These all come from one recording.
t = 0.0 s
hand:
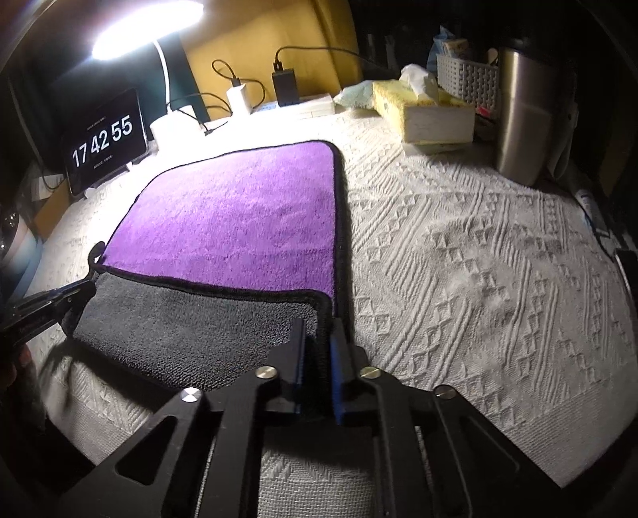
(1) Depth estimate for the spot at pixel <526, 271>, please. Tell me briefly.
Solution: Approximately 14.3 centimeters.
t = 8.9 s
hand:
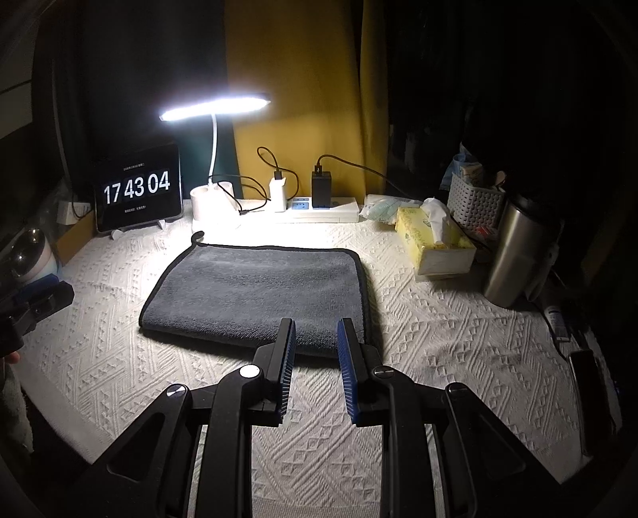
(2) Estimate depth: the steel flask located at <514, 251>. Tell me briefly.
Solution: About 25.1 centimeters.
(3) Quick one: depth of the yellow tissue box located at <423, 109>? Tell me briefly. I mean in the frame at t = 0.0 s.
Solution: Maybe 20.5 centimeters.
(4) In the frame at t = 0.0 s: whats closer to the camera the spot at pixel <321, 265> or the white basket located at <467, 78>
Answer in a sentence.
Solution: That would be the spot at pixel <321, 265>.
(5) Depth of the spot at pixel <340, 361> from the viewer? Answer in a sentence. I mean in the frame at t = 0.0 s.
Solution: The spot at pixel <340, 361> sits about 8.8 centimeters away.
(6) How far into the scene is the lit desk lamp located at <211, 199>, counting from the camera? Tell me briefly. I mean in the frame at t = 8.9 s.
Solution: 46.2 centimeters.
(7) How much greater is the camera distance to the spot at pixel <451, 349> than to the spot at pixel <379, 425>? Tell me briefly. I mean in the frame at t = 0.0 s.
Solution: About 6.8 centimeters.
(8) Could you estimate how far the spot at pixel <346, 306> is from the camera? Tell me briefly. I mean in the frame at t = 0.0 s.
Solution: Looks like 15.4 centimeters.
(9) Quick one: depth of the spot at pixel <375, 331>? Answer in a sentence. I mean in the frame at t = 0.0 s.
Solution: It's 14.2 centimeters away.
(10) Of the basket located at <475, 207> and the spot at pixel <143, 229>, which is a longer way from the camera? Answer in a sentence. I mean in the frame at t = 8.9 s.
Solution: The spot at pixel <143, 229> is the more distant one.
